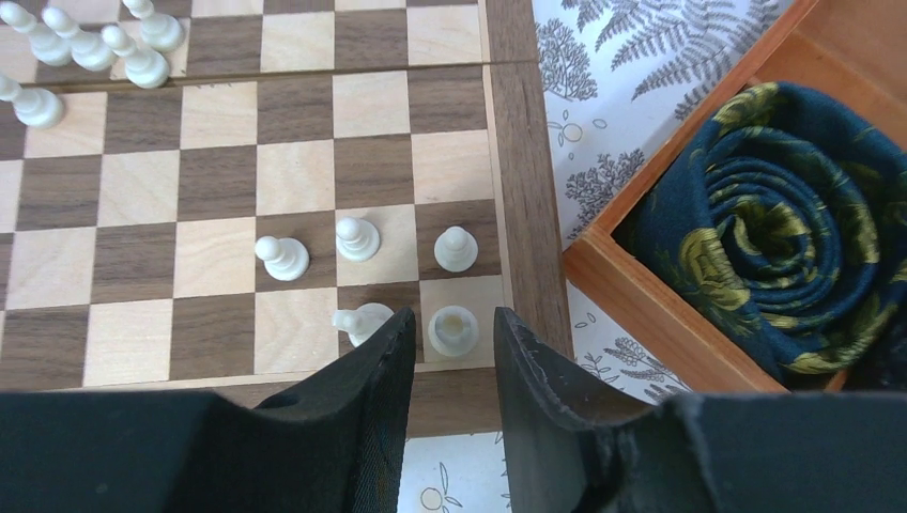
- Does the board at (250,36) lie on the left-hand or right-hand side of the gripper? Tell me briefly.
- Left, judging by the image.
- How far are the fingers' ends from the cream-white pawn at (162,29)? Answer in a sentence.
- The gap is 0.169 metres.
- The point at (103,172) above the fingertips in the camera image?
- Yes.
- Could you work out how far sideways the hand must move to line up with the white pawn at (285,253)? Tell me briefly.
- Just about 0.060 metres left.
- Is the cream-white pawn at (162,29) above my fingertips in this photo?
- Yes.
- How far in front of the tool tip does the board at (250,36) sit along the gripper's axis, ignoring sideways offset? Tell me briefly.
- 0.115 metres or so.
